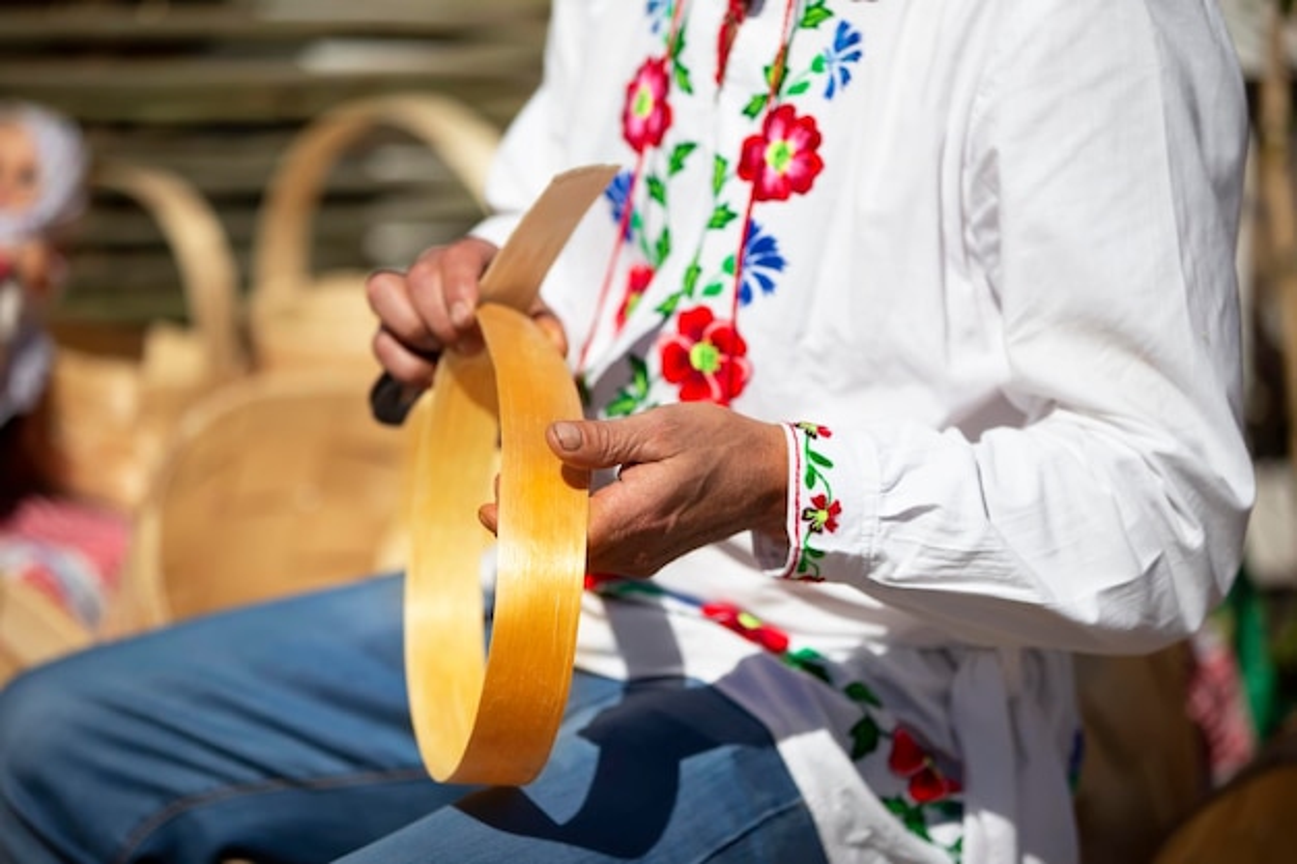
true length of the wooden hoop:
0.33 meters
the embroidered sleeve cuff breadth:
0.05 meters
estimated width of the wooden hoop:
0.09 meters
